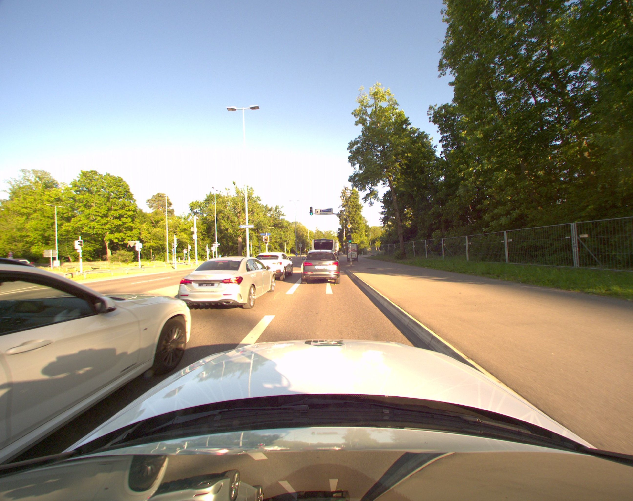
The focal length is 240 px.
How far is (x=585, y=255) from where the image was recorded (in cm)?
1059

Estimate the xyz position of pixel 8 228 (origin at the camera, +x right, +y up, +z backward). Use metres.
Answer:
(-65.06, 4.32, -49.30)

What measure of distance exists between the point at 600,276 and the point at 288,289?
1037 cm

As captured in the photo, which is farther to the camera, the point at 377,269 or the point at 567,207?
the point at 377,269

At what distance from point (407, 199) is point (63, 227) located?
226ft

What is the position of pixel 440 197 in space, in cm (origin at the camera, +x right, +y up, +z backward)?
(1227, 520, -2426)

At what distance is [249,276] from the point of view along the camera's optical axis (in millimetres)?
6563

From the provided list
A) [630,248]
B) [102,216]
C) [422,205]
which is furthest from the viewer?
[102,216]

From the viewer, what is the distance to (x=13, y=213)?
56386 mm

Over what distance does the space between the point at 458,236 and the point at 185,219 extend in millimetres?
78744

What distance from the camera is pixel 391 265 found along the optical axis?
20257 mm

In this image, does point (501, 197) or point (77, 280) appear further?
point (501, 197)

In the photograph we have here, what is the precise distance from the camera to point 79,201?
167ft

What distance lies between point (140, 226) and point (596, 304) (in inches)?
3182

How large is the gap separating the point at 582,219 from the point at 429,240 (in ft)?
53.1

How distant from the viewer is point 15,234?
51.6 meters

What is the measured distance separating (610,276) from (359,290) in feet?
25.6

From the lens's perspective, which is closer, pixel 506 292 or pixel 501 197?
pixel 506 292

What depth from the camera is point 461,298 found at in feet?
20.2

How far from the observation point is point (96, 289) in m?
2.26

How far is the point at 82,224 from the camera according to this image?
50415 millimetres

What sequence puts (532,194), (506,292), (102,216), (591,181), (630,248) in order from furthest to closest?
(102,216)
(532,194)
(591,181)
(630,248)
(506,292)

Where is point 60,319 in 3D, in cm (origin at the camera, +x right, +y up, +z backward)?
(-233, -62, -211)
